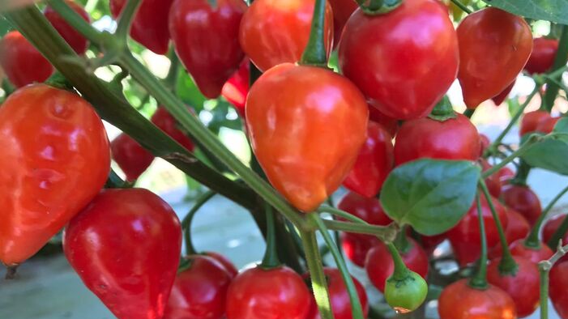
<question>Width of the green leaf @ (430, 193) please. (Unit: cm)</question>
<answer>It's about 1.6 cm across.</answer>
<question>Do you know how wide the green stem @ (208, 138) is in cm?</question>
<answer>Maybe 0.3 cm.</answer>
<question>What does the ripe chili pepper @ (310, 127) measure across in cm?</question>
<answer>Around 2.4 cm across.</answer>
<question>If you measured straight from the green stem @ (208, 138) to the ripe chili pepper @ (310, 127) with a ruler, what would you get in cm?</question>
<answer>About 2.4 cm.</answer>
